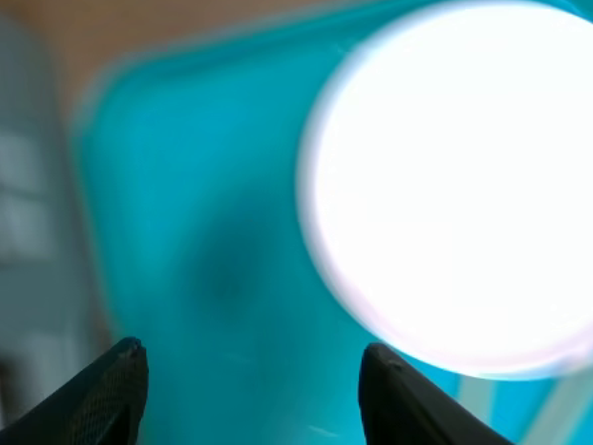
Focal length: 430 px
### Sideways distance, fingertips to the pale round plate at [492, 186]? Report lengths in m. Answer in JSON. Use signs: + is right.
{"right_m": 0.127}

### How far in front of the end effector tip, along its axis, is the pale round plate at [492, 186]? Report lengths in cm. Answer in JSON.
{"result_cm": 13.8}

